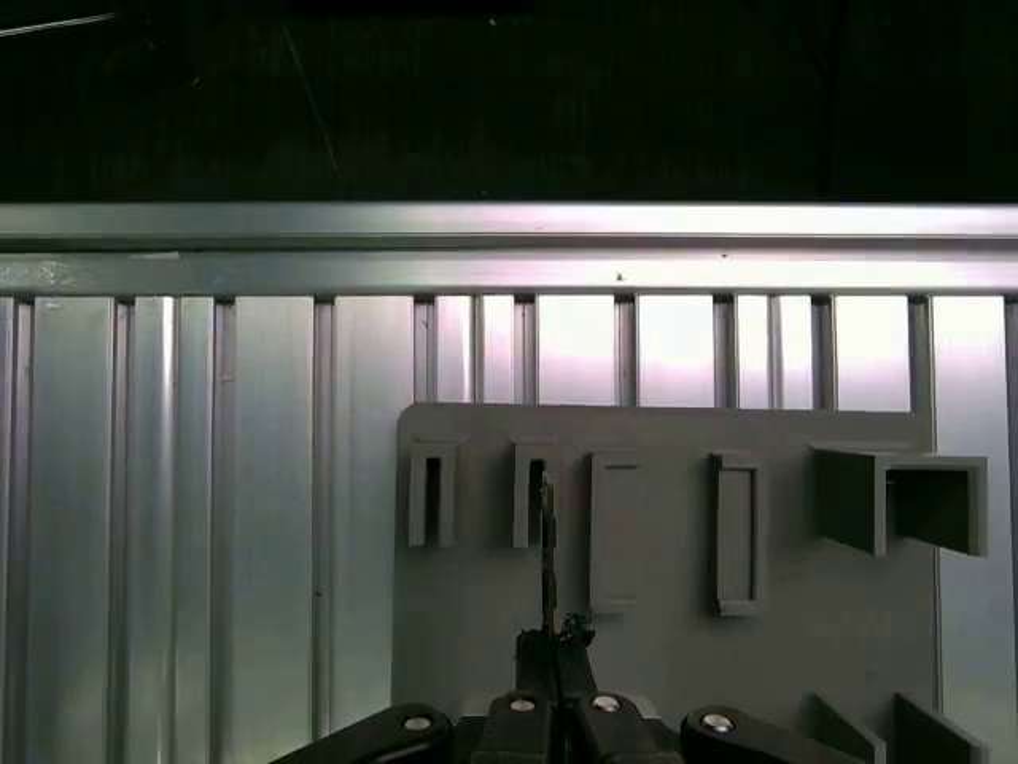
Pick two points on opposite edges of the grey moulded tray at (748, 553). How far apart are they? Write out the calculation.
True span ≈ 20.8 cm
Edge pixels: (394, 577), (935, 588)
Apparent span = √((935 − 394)² + (588 − 577)²) = 541 px
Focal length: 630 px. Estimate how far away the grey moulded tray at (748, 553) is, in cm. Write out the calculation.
Depth = focal length × true span ÷ apparent span = 630 × 20.8 ÷ 541 = 24.2 cm
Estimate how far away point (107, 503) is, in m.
0.24
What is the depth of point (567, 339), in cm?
24.8
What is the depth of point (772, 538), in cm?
23.9
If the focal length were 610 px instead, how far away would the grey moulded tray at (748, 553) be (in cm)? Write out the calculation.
Depth = focal length × true span ÷ apparent span = 610 × 20.8 ÷ 541 = 23.5 cm
